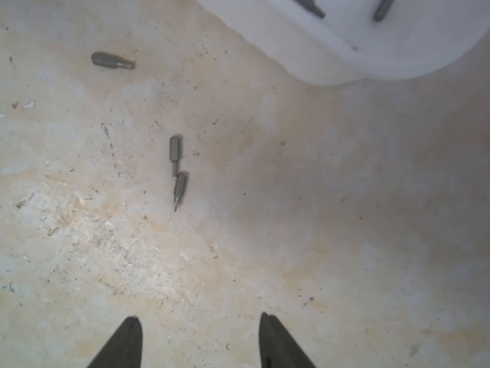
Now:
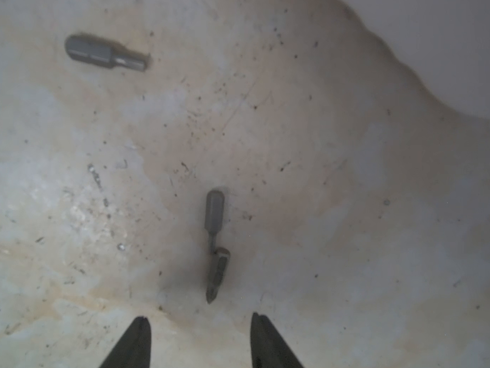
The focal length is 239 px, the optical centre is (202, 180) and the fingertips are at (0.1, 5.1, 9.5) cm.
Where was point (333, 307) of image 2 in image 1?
[259, 217]
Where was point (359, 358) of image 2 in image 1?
[284, 257]
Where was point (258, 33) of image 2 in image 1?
[193, 47]
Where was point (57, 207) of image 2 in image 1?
[83, 149]
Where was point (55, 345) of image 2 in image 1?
[78, 244]
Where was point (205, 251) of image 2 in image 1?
[171, 176]
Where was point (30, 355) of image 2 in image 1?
[62, 251]
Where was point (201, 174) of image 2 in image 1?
[166, 127]
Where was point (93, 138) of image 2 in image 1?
[105, 108]
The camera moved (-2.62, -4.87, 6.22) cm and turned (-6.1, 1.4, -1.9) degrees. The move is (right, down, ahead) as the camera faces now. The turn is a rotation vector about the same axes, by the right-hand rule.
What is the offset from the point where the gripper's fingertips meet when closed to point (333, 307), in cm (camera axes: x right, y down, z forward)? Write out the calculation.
Same point in image 1: (259, 217)
Lens distortion: small
Without the rotation = (259, 217) rotated by (6.1, -1.4, 1.9) degrees = (251, 193)
Shift in y = 193 - 307 = -114 px
Pixels from centre = 193 - 180 = 13 px
Depth = (focal length * move down - pixels from centre * move ahead) / shift = (239 * (-4.87) - 13 * 6.22) / (-114) = (-1163.93 - 80.86) / (-114) = -1244.79 / (-114) = 10.9 cm
Right of the camera: about 6.0 cm
Down from the camera: about 5.4 cm
From the fingertips = (right, down, depth) - fingertips = (6.0, 5.4, 10.9) - (0.1, 5.1, 9.5) = (5.9, 0.3, 1.4) cm
Between the fingers? no
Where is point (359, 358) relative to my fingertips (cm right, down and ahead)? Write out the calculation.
Same point in image 1: (284, 257)
Lens distortion: small
Without the rotation = (284, 257) rotated by (6.1, -1.4, 1.9) degrees = (273, 232)
Shift in y = 232 - 358 = -126 px
Pixels from centre = 232 - 180 = 52 px
Depth = (focal length * move down - pixels from centre * move ahead) / shift = (239 * (-4.87) - 52 * 6.22) / (-126) = (-1163.93 - 323.44) / (-126) = -1487.37 / (-126) = 11.8 cm
Right of the camera: about 7.8 cm
Down from the camera: about 8.2 cm
From the fingertips = (right, down, depth) - fingertips = (7.8, 8.2, 11.8) - (0.1, 5.1, 9.5) = (7.7, 3.1, 2.3) cm
Between the fingers? no
